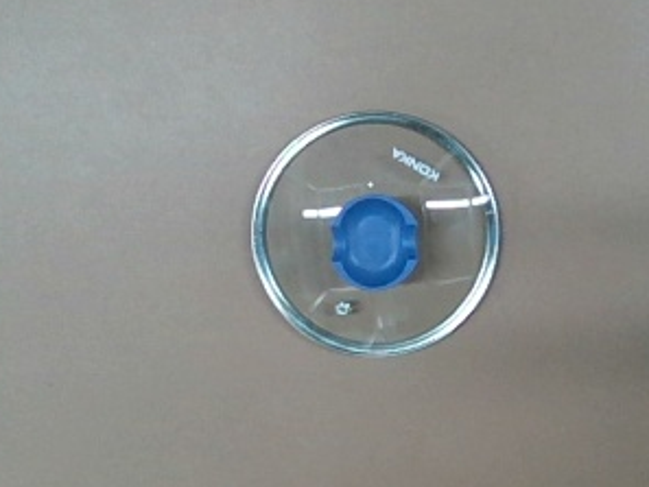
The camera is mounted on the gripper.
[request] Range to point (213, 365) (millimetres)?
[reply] The depth is 621 mm.
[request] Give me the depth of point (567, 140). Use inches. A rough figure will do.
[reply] Maybe 23 in.
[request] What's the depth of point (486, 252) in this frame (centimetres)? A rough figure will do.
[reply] Roughly 59 cm from the viewpoint.
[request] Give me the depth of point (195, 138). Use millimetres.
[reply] Roughly 603 mm.
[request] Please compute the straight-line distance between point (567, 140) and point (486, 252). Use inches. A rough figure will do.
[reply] They're about 4 in apart.
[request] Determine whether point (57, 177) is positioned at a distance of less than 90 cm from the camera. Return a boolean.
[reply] True
